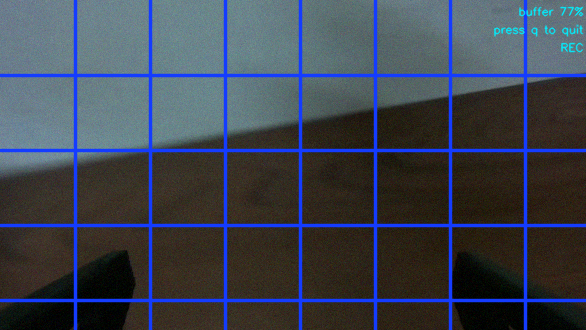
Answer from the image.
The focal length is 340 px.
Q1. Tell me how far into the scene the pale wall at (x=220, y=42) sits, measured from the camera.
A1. ~30.6 cm

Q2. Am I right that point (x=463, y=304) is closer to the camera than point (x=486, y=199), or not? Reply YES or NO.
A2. YES

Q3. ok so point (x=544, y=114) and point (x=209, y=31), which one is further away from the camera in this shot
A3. Point (x=544, y=114)

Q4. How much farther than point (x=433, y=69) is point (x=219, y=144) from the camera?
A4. ~6.4 cm

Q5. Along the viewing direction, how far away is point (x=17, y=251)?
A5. ~41.8 cm

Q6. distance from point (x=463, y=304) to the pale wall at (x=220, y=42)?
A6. ~28.6 cm

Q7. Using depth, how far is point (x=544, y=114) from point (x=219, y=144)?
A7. ~40.7 cm

